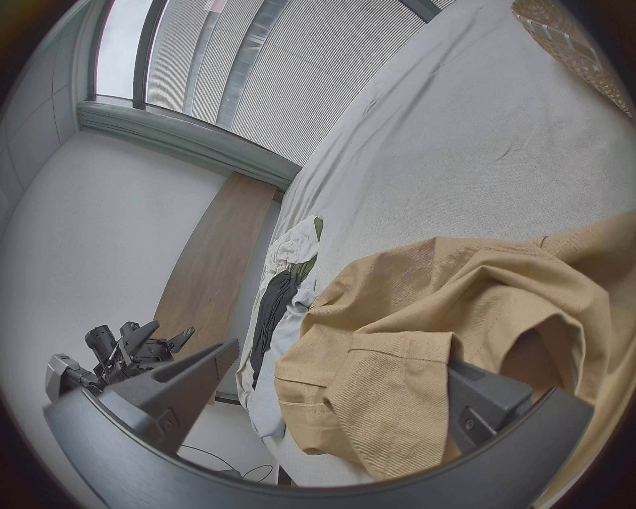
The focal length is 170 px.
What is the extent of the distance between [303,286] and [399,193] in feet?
0.969

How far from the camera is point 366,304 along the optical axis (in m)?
0.165

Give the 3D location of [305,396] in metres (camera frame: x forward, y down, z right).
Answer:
(0.121, 0.121, -0.010)

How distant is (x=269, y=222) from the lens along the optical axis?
124.2 centimetres

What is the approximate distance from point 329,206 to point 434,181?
30.0cm

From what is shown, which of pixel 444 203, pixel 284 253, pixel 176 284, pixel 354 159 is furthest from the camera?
pixel 176 284

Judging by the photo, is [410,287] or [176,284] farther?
[176,284]

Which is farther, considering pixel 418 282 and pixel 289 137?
pixel 289 137

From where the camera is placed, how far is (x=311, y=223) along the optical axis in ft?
1.569

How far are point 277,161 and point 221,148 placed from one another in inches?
16.89

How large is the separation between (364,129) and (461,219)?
439 millimetres

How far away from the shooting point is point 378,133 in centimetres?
34.9

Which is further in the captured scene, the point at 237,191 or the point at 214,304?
the point at 237,191

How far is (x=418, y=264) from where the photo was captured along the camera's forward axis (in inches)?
5.41

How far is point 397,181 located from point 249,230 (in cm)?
101.3

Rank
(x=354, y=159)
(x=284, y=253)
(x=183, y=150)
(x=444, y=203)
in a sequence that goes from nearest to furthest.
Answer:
(x=444, y=203) → (x=354, y=159) → (x=284, y=253) → (x=183, y=150)

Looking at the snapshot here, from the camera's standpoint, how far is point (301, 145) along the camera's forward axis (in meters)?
1.134

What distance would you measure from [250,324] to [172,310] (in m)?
0.420

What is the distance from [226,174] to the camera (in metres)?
1.233

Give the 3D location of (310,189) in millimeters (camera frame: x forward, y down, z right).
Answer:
(698, -278, -29)

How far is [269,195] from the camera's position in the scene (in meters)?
1.285

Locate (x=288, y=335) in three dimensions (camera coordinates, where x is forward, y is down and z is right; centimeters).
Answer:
(37.1, 18.5, -6.7)

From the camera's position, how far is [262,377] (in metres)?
0.375
